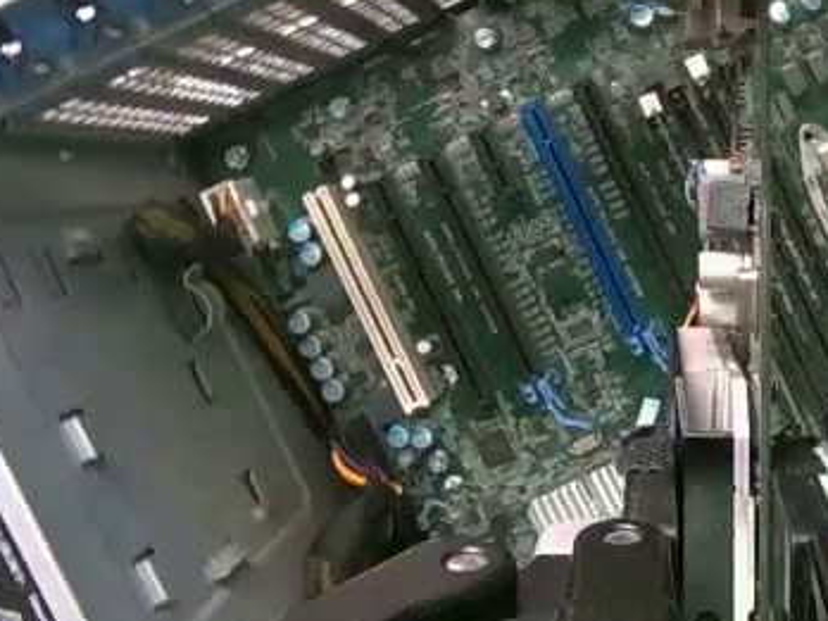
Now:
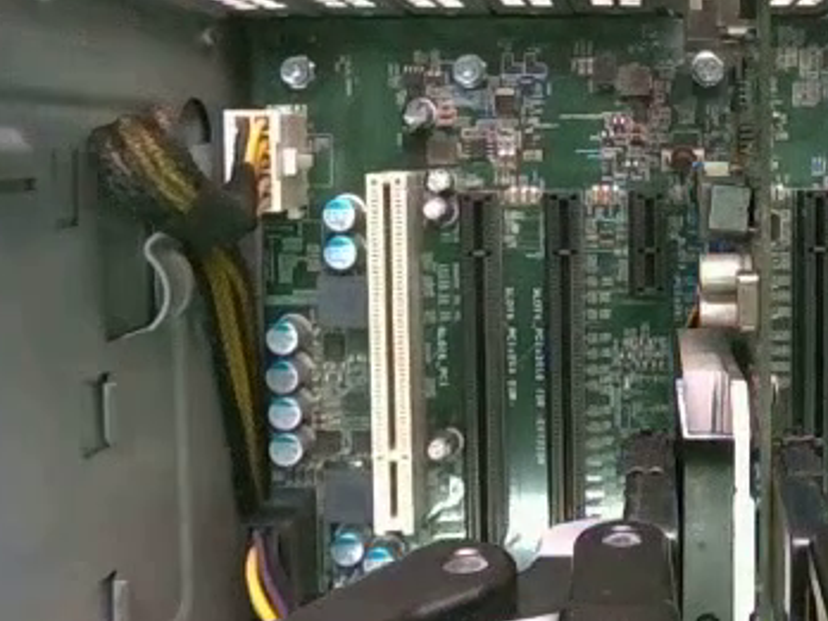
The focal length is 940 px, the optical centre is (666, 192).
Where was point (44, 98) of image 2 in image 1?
[90, 212]
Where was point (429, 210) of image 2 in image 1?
[350, 201]
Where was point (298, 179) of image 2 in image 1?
[264, 219]
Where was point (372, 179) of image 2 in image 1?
[307, 198]
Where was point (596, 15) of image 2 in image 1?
[399, 38]
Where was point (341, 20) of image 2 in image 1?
[250, 116]
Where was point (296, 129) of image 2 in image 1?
[249, 190]
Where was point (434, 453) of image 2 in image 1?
[422, 350]
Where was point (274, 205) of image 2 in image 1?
[253, 236]
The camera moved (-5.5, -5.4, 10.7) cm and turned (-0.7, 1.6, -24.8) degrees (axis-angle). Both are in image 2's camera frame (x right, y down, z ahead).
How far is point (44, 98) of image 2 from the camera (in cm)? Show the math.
Same point in image 1: (90, 212)
Lens distortion: too large to triangulate
Estimated depth: about 15.8 cm
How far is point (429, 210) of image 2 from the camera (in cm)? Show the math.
Same point in image 1: (350, 201)
Lens distortion: small
Without the rotation = (350, 201) rotated by (0.7, -1.6, 24.8) degrees = (349, 49)
Disparity in y = 49 - 210 = -161 px
Pixels from centre = 49 - 192 = -143 px
Depth = (focal length * move down - pixels from centre * move ahead) / disparity = (940 * (-5.4) - (-143) * 10.7) / (-161) = (-5076 - (-1530.1)) / (-161) = -3545.9 / (-161) = 22.0 cm
